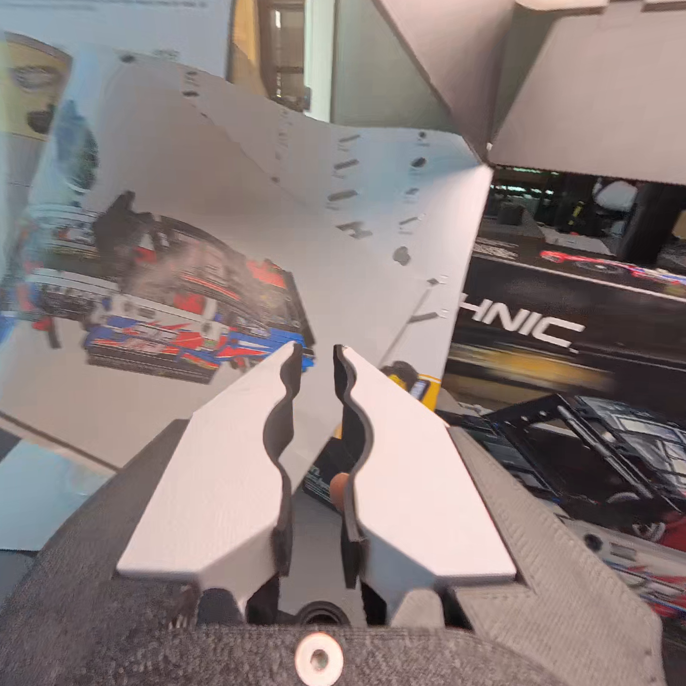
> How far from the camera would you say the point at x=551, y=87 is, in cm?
roughly 22.1 cm
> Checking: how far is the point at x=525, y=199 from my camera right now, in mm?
roughly 2133 mm
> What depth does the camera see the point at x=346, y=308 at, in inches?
roughly 9.4 in
